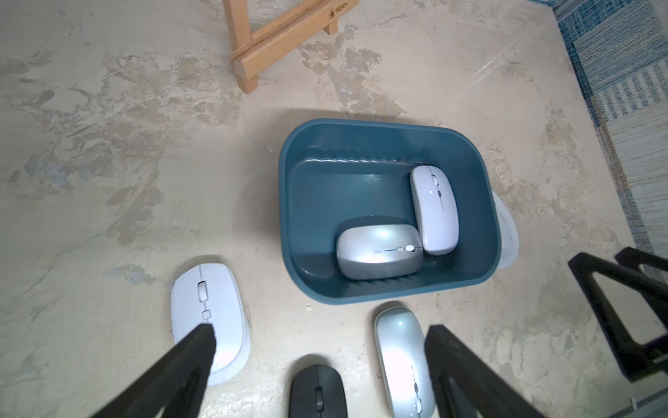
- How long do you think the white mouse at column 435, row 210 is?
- 0.109 metres.
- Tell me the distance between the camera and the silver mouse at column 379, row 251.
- 0.258 metres.
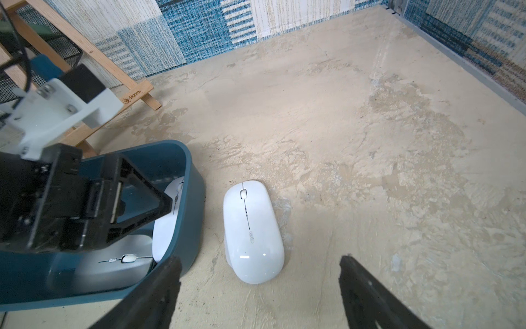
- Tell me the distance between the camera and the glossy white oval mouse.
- 0.193 metres.
